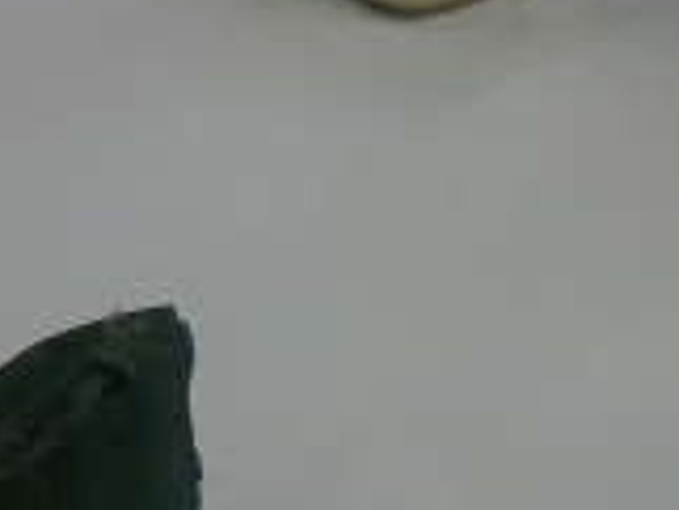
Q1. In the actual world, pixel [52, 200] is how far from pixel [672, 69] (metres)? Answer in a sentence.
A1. The distance is about 0.209 meters.

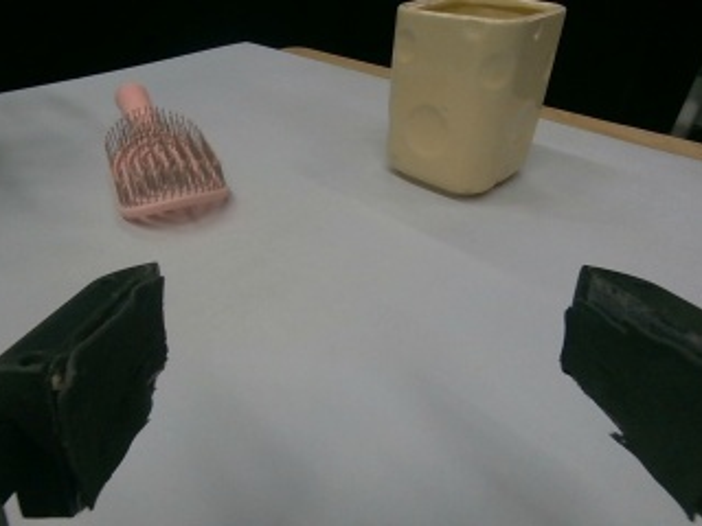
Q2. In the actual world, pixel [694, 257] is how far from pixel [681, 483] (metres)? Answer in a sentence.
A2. The distance is about 0.255 meters.

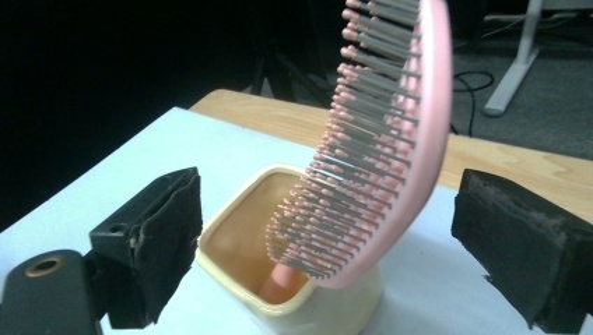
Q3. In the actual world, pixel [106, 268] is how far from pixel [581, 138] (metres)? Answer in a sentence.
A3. The distance is about 1.386 meters.

